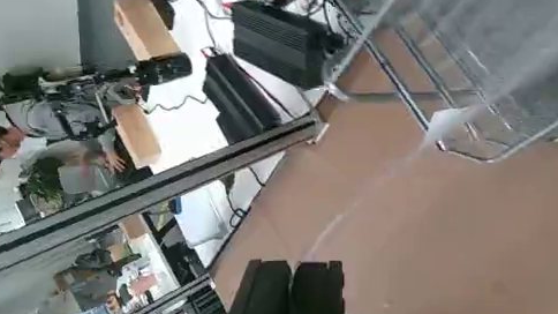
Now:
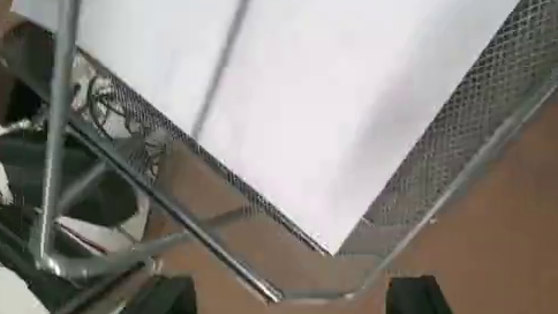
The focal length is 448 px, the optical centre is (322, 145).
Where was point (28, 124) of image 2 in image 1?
out of view
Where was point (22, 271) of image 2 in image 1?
[221, 106]
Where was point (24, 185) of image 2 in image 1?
[246, 43]
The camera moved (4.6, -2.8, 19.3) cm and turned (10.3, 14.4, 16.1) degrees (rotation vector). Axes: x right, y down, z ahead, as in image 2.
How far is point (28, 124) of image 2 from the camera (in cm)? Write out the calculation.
In image 1: out of view, so can't triangulate
Depth ≈ 68.0 cm
